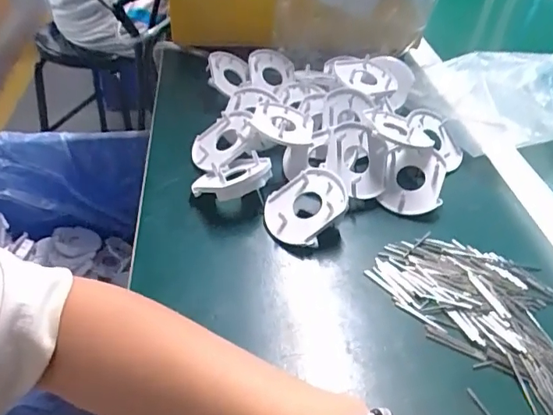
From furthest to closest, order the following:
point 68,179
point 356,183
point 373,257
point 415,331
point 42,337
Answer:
point 68,179 → point 356,183 → point 373,257 → point 415,331 → point 42,337

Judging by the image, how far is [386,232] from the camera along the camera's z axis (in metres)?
0.407

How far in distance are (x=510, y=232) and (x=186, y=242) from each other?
0.928 feet

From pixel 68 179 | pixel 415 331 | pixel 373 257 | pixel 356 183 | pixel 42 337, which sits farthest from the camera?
pixel 68 179

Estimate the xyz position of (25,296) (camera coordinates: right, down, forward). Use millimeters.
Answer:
(-123, 44, 246)

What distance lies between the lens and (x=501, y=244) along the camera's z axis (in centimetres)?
41.1

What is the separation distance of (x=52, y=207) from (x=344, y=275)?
0.583 metres

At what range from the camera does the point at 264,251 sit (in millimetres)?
380

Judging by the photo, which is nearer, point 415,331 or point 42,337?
point 42,337

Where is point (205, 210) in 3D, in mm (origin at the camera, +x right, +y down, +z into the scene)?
(-61, 2, 422)

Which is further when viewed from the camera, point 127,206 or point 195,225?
point 127,206

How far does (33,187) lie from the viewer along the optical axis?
0.768 meters

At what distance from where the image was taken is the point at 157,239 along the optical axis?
1.292 ft

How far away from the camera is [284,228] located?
15.47 inches

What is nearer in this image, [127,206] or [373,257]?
[373,257]

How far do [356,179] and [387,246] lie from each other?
6.7 centimetres

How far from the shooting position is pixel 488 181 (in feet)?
1.606

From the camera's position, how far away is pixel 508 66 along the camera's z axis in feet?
1.859

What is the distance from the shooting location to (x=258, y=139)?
454mm

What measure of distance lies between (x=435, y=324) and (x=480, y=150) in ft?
0.793

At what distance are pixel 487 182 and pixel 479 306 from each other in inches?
7.33

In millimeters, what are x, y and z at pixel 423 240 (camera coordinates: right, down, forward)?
(122, 28, 398)

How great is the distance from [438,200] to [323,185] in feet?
0.354
